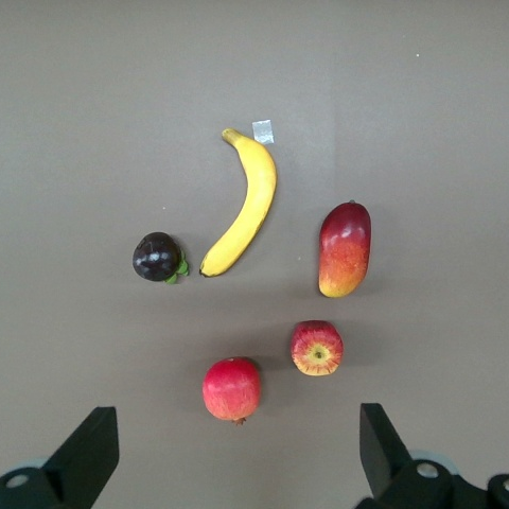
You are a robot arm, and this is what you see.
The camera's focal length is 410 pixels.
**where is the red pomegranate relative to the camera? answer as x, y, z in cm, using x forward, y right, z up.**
51.4, -4.2, -16.4

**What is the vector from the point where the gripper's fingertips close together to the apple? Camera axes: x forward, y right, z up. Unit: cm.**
34.7, 7.3, -4.9

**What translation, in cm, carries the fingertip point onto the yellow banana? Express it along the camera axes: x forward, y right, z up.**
35.0, -1.7, 12.9

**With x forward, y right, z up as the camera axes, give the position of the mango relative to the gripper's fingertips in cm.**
33.0, 10.5, 7.4

